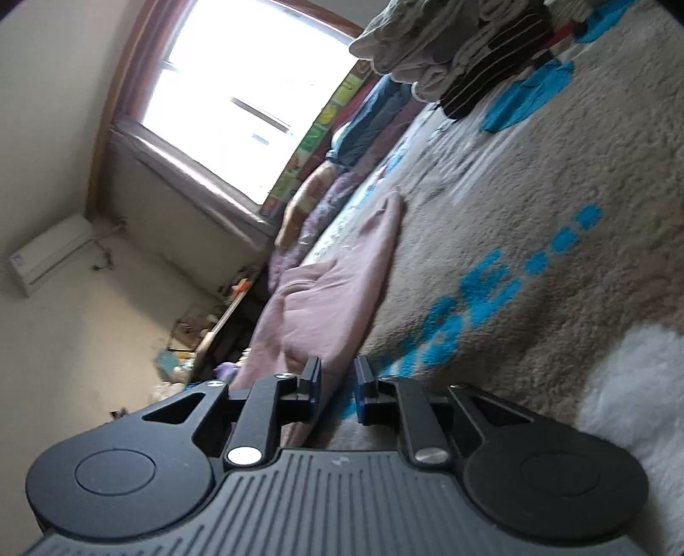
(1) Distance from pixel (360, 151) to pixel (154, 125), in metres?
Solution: 1.669 metres.
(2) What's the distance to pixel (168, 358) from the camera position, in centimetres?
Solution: 184.2 centimetres.
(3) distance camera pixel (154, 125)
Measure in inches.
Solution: 71.2 inches.
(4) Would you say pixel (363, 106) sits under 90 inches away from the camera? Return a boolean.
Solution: True
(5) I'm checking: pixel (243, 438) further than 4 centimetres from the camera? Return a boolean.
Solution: True
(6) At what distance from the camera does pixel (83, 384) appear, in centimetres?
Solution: 143.2 centimetres.
